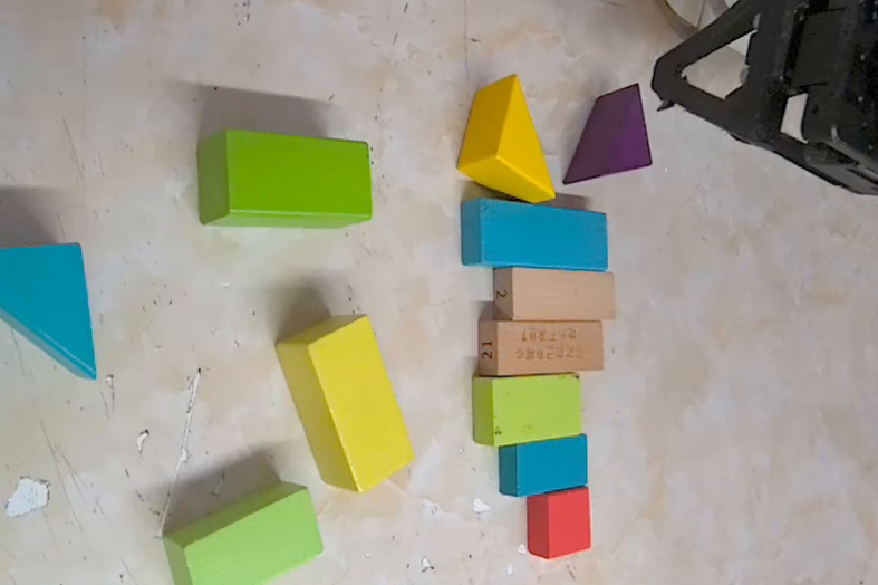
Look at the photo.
For a two-finger grasp, how wide is the yellow cube seen at (336,372)? 3.7 centimetres
How far is the yellow cube seen at (336,372) from me, looking through this camera? 28.4 centimetres
how long the yellow cube seen at (336,372) in real life 6.3 centimetres
Could you estimate how far the light blue block seen at (507,232) is from the camera? 35.9 centimetres
